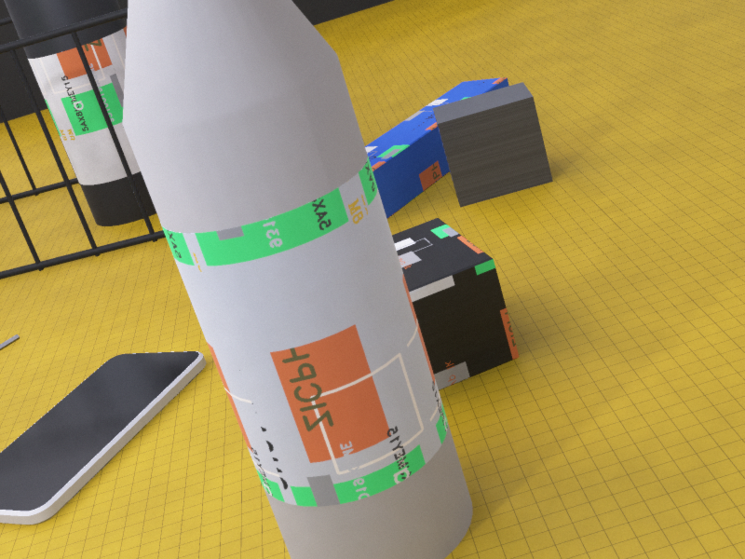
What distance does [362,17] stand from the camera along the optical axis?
1590mm

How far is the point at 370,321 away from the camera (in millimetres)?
368

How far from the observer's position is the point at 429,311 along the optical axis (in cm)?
50.8

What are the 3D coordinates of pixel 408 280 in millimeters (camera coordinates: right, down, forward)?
(17, 1, 512)

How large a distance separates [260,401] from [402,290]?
2.51 inches

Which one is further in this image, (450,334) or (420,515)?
(450,334)

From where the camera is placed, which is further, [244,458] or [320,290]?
[244,458]

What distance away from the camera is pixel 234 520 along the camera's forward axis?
1.545 ft

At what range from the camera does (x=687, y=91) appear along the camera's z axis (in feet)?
2.737

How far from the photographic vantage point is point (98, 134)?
915 mm

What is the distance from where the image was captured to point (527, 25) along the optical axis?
3.987 feet

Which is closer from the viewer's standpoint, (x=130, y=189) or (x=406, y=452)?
(x=406, y=452)

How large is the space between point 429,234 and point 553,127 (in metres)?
0.326

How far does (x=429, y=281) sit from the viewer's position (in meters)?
0.504

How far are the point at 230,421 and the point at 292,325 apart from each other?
21.0 centimetres

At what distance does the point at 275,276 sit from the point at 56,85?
0.619 m

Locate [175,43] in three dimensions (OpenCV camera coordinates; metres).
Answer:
(-0.061, -0.073, 0.333)
